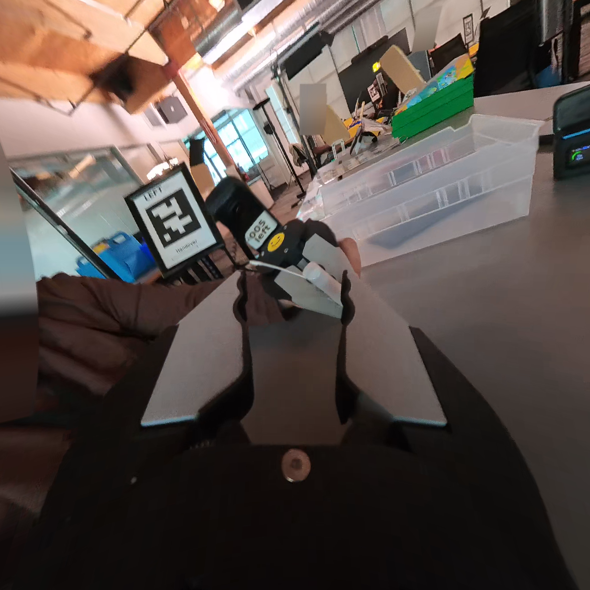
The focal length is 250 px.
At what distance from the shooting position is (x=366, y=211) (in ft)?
1.111

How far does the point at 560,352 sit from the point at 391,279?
185 mm

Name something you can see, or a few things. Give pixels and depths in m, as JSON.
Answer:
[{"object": "black-and-white marker board", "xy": [174, 223], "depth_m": 0.830}, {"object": "stick", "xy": [319, 280], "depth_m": 0.157}]

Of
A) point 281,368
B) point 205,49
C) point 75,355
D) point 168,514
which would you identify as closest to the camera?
point 168,514

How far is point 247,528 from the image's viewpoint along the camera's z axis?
4.2 cm

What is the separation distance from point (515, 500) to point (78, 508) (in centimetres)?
8.4

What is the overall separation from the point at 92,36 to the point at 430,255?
4713 mm

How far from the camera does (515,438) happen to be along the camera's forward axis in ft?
0.503

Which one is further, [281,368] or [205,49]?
[205,49]

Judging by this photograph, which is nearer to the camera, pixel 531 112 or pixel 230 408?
pixel 230 408

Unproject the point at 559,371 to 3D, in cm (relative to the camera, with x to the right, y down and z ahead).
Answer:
(18.1, 5.2, 16.9)

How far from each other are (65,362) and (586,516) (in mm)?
536

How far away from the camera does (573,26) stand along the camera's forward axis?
255.0 centimetres

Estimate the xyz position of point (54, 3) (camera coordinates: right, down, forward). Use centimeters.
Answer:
(-250.1, -302.5, 257.2)

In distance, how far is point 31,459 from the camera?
29.4 centimetres

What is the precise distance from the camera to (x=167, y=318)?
1.523 feet

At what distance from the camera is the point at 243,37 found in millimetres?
4771

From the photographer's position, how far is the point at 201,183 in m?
2.314
